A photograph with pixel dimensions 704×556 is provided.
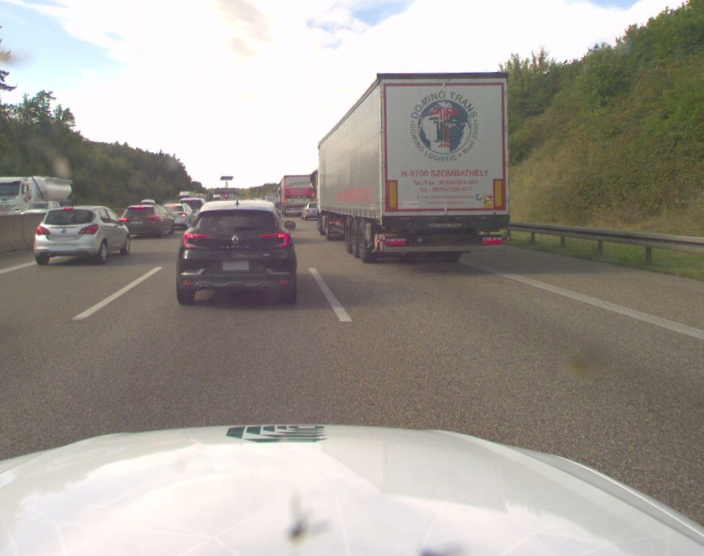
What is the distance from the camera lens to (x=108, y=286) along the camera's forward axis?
415 inches

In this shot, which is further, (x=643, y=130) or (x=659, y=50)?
(x=659, y=50)

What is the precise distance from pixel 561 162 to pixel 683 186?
13.8m

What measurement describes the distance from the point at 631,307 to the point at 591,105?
106ft

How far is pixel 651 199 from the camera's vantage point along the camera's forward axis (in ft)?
69.3

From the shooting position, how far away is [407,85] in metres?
11.7

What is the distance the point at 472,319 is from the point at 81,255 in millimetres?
9929

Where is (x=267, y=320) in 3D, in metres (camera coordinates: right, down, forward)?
(-1.13, 0.53, 7.76)

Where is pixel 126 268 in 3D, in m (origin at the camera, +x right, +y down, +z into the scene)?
(-5.29, -0.21, 13.45)

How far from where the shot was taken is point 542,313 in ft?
27.5

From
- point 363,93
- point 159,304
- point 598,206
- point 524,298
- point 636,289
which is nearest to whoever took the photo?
point 159,304

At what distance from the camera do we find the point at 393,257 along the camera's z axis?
53.2 ft

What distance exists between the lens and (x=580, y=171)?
26.4 meters

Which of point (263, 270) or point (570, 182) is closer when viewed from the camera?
point (263, 270)

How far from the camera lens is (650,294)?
10100 millimetres

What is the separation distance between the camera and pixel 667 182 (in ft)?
68.2

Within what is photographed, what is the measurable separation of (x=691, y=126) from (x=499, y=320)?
18.1 meters

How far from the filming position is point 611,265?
14.2m

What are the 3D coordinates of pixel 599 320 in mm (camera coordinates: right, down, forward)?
(2959, 469, 8016)

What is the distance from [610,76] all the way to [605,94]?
3.51 ft

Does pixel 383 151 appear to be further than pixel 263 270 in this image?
Yes

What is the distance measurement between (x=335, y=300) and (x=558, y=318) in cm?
308

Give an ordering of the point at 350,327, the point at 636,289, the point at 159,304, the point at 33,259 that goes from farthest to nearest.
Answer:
the point at 33,259 > the point at 636,289 > the point at 159,304 > the point at 350,327
